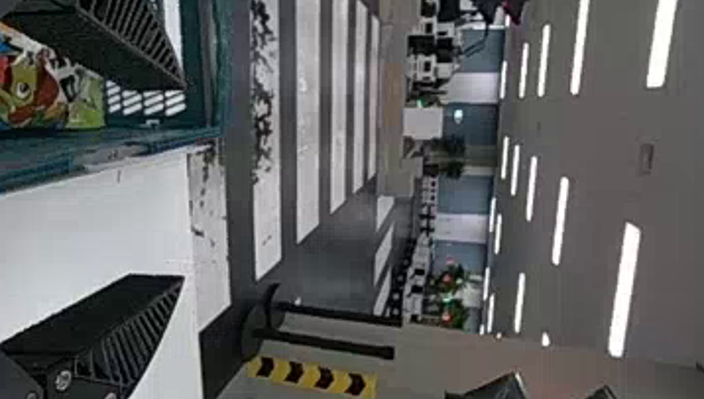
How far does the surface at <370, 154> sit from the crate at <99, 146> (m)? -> 5.784
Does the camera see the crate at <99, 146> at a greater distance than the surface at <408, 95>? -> no
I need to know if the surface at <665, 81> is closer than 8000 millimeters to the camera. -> yes
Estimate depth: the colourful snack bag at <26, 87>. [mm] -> 328
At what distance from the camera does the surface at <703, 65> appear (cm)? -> 289.5
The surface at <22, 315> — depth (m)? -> 0.397
